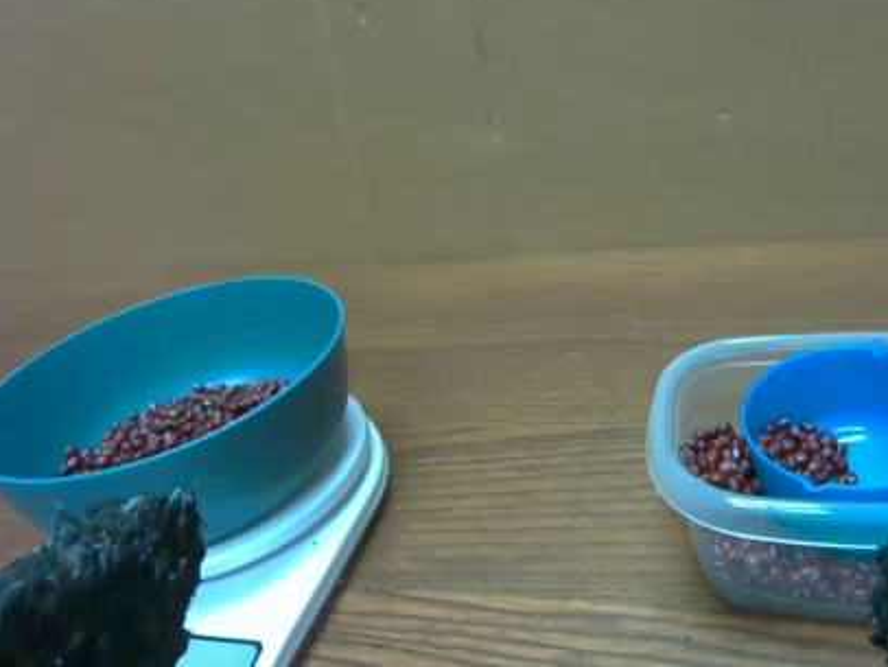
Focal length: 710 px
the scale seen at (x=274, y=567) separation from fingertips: 270 mm
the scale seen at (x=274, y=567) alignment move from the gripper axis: Left 125 mm, then down 180 mm
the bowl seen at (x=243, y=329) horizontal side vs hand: Left
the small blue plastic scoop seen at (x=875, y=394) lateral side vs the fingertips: Right
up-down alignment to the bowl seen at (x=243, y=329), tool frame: Down 131 mm
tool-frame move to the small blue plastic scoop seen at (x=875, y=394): Right 144 mm, then down 112 mm, then forward 196 mm
